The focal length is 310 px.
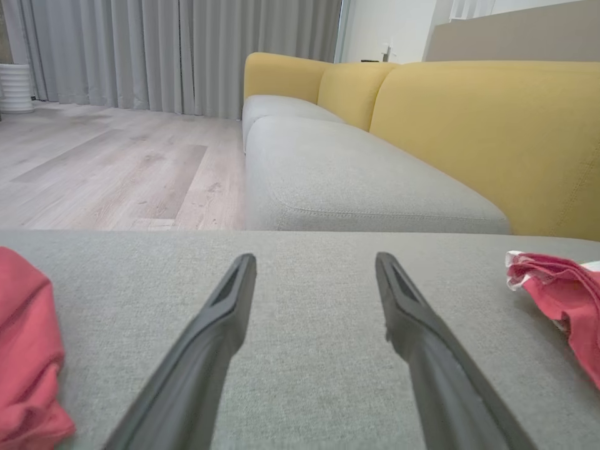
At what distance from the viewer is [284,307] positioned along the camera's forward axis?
0.235 metres

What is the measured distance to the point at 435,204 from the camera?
2.047 ft

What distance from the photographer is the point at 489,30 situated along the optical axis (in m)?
1.224

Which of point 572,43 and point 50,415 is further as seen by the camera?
point 572,43

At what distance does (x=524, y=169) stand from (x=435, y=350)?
801 millimetres

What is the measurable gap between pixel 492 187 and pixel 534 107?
0.655 feet

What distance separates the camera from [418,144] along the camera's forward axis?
3.668 feet

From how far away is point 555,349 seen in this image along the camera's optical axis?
21.9 cm

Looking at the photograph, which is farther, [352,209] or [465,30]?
[465,30]

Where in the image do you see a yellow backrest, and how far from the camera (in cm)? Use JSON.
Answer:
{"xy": [526, 125], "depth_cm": 68.9}

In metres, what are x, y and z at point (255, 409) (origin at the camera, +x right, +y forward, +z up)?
(-0.024, 0.160, -0.099)

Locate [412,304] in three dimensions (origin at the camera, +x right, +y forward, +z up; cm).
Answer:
(3.0, 7.9, -2.1)

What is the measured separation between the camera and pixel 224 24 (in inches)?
118.98

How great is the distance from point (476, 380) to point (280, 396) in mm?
132

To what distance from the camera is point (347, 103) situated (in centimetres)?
186.2

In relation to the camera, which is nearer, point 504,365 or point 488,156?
point 504,365

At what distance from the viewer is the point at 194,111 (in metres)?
3.296

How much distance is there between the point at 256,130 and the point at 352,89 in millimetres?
830
